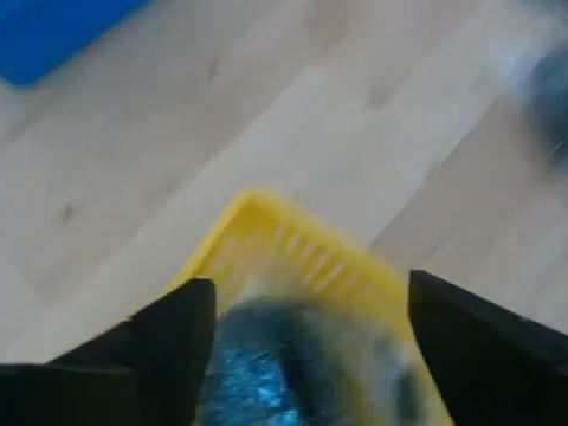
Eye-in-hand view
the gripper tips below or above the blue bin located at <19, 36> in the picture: Below.
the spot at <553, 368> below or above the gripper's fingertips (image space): Below.
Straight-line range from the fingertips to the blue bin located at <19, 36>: 19.5 cm.
